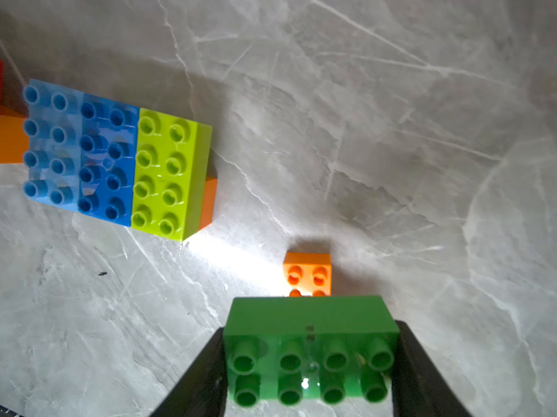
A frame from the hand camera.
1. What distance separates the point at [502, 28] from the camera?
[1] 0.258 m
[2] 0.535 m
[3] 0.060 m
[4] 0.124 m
[4] 0.124 m
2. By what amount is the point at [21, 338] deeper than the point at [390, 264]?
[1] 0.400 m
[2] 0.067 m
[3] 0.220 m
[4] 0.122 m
[2] 0.067 m
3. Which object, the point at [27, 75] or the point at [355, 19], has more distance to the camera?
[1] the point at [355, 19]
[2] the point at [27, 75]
[2] the point at [27, 75]
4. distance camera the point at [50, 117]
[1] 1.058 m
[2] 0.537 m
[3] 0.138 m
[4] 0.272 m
[3] 0.138 m
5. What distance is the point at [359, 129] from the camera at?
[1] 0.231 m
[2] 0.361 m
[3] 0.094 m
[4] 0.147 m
[4] 0.147 m
